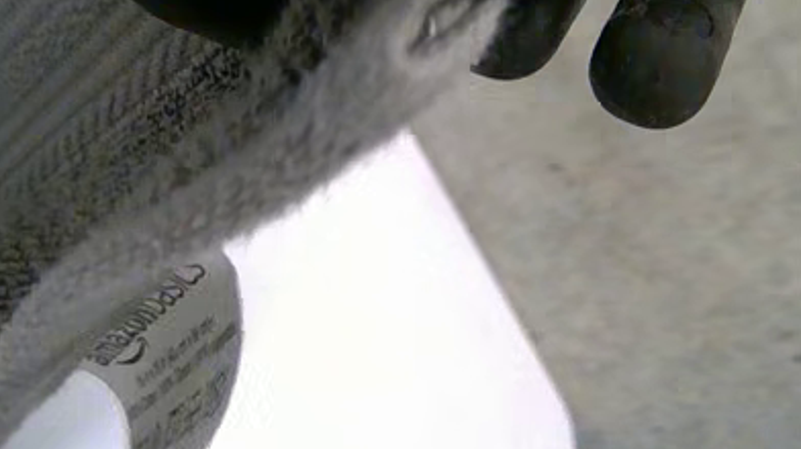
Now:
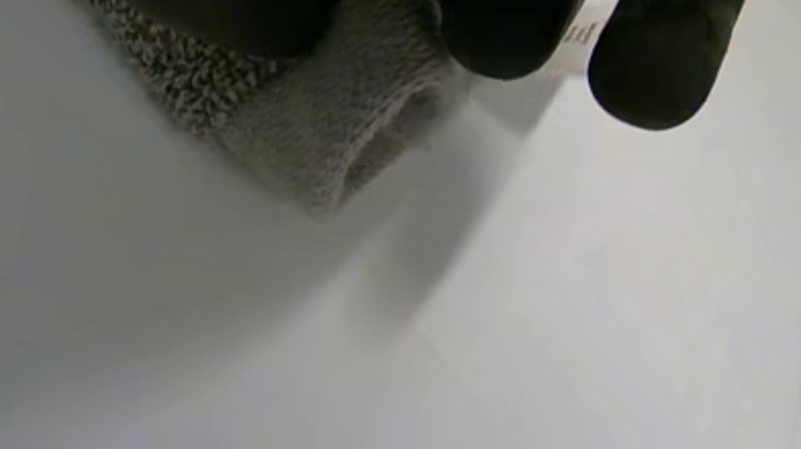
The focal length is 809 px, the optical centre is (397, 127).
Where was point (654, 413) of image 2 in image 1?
out of view
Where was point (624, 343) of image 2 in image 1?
out of view
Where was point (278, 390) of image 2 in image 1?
out of view
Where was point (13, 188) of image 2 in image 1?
out of view
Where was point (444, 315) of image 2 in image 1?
out of view
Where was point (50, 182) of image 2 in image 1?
out of view
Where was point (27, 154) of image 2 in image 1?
out of view
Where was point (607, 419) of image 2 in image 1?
out of view
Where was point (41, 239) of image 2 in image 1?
out of view
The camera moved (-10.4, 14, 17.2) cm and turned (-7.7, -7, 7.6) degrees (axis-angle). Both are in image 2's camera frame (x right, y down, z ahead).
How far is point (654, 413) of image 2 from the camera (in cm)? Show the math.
In image 1: out of view, so can't triangulate
Estimated depth ≈ 18.1 cm
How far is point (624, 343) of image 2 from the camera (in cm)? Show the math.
In image 1: out of view, so can't triangulate
Estimated depth ≈ 18.5 cm
